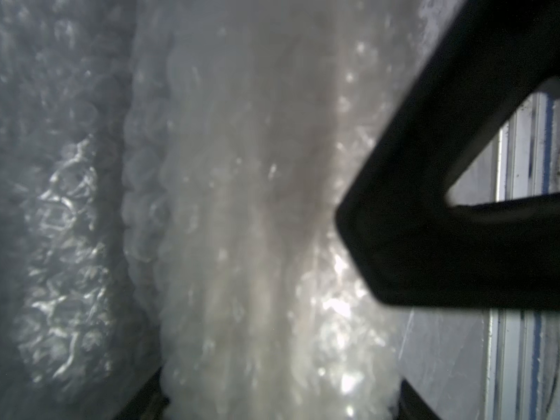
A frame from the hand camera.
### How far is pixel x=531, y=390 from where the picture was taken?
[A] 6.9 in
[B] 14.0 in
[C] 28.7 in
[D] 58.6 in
A

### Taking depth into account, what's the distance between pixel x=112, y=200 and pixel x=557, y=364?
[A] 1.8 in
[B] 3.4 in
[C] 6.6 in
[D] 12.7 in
D

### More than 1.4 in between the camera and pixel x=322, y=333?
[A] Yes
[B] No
A

